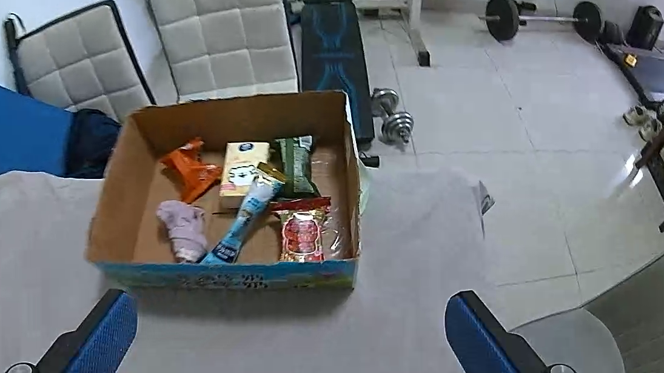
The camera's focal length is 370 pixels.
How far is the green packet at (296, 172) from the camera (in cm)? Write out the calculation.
Real size ≈ 8.7 cm
Edges: (292, 137), (299, 197)
Size in the image = sqrt((299 - 292)^2 + (197 - 137)^2) = 60 px
Depth = focal length * real size / size in the image = 370 * 8.7 / 60 = 53.6 cm
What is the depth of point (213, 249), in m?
0.472
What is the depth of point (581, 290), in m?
1.019
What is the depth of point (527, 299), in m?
1.046
